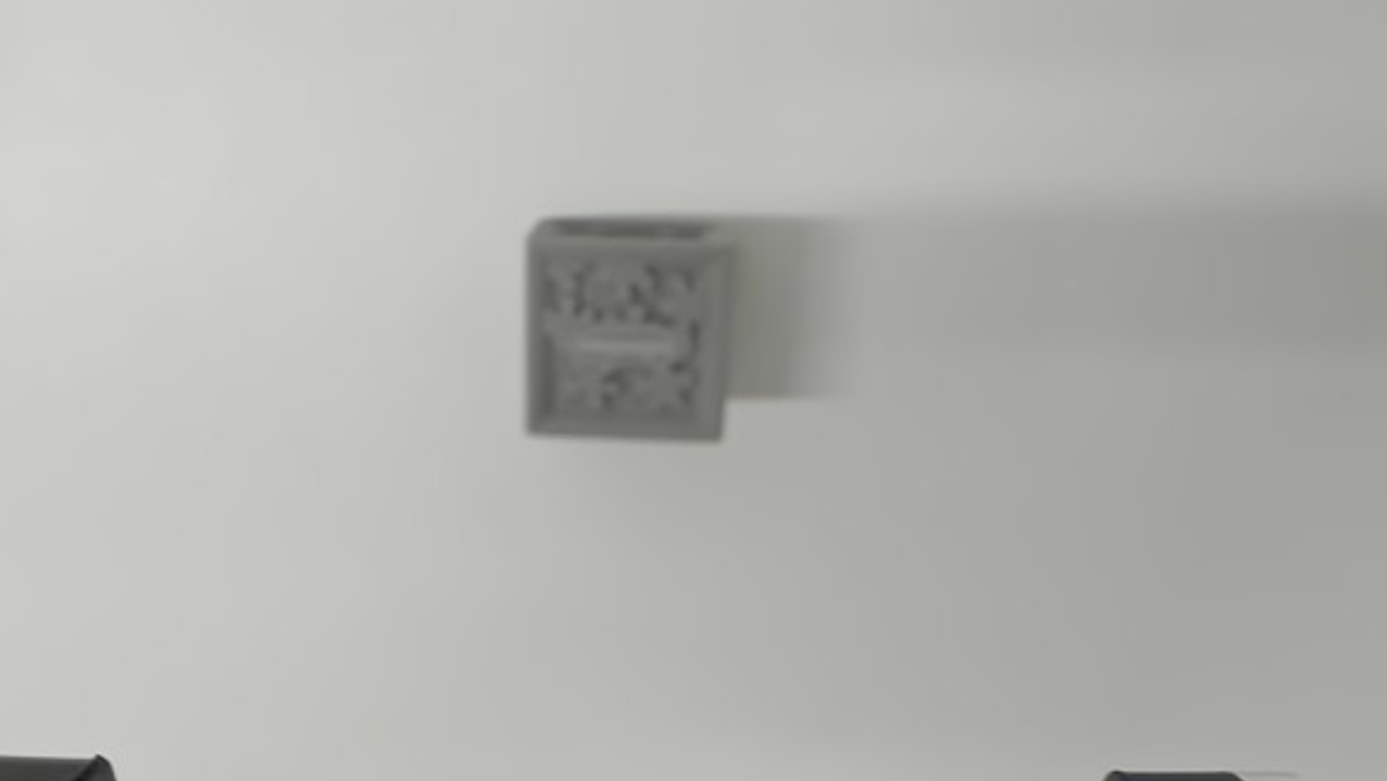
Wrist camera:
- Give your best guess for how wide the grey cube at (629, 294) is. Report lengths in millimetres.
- 53 mm
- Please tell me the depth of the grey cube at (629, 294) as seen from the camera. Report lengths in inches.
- 13 in
